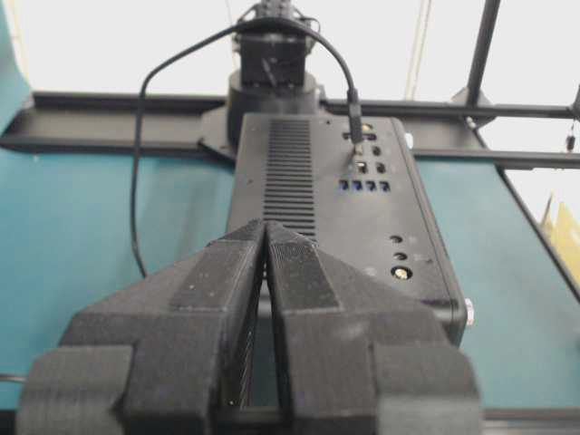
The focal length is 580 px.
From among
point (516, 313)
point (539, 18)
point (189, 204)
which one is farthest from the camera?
point (539, 18)

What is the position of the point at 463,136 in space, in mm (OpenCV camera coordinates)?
(281, -118, 878)

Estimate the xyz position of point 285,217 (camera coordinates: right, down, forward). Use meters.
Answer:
(0.003, 0.002, 0.333)

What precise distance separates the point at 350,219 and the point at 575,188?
731 millimetres

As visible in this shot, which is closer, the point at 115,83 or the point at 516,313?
the point at 516,313

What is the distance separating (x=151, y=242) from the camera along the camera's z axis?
2.032ft

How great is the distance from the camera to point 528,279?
0.607m

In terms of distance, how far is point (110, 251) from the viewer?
604 mm

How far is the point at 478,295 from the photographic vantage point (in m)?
0.582

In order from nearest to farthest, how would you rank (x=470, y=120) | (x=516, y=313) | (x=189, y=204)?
(x=516, y=313) → (x=189, y=204) → (x=470, y=120)

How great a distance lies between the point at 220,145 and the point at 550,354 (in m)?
0.453

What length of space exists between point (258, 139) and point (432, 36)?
0.784 metres

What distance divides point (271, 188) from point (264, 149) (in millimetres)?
50

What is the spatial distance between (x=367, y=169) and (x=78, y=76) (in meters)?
0.884

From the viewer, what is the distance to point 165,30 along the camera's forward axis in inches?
41.60

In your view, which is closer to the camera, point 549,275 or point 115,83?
point 549,275

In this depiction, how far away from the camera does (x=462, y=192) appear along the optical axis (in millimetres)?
747

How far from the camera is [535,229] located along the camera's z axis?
2.249 feet

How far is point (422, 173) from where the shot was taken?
0.785 meters

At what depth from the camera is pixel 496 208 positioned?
719mm

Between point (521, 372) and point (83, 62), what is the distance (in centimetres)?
93.0

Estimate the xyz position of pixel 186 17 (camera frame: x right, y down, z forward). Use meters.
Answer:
(-0.170, -0.358, 1.050)

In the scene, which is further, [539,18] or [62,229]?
[539,18]
